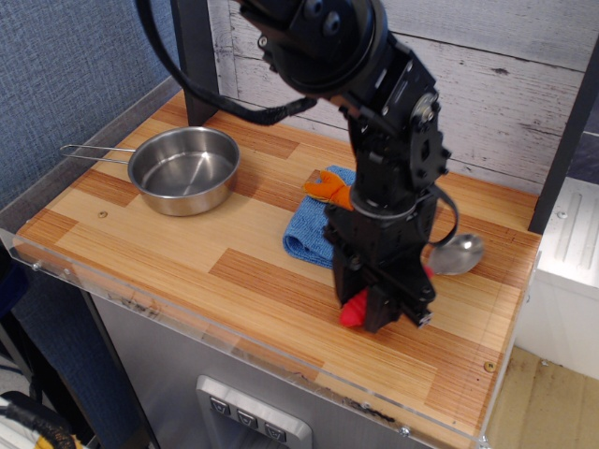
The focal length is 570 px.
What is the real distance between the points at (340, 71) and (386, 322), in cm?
22.7
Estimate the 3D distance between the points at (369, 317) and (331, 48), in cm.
22.2
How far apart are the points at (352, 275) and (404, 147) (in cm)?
11.8
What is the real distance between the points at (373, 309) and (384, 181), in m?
0.100
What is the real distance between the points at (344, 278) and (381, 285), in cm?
3.8
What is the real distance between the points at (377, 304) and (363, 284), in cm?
5.0
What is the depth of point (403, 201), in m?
0.331
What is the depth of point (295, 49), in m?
0.214
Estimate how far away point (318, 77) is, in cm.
22.1
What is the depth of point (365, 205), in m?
0.331
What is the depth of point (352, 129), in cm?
31.5
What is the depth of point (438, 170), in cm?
32.7
